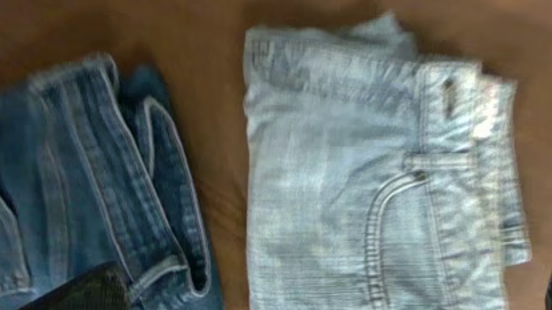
the depth at the blue garment at (x=71, y=198) in cm? Reply in plain English.

32.4 centimetres from the camera.

Does the blue garment at (x=71, y=198) lie on the left-hand or right-hand side of the gripper? Reply in plain English.

My answer: left.

